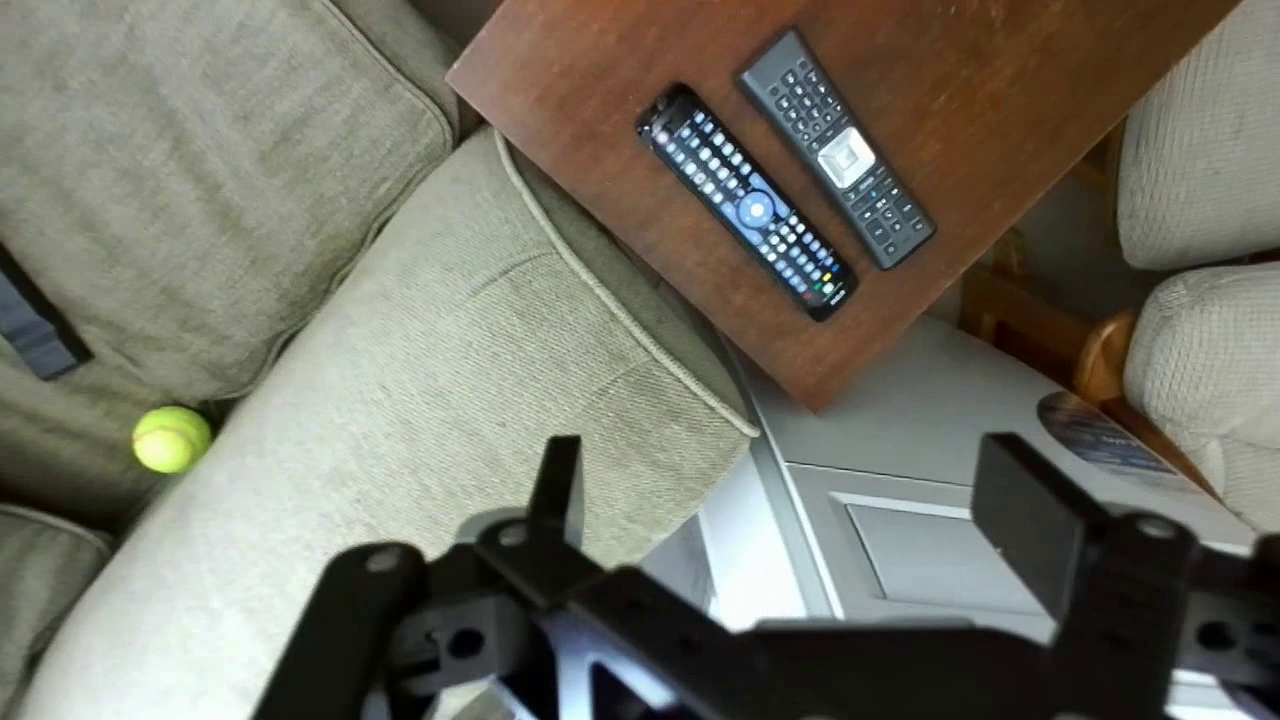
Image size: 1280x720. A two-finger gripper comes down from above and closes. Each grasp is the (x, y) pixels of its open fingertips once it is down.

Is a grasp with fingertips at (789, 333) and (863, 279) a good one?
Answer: No

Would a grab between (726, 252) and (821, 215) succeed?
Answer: Yes

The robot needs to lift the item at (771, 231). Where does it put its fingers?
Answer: [[718, 241], [785, 176]]

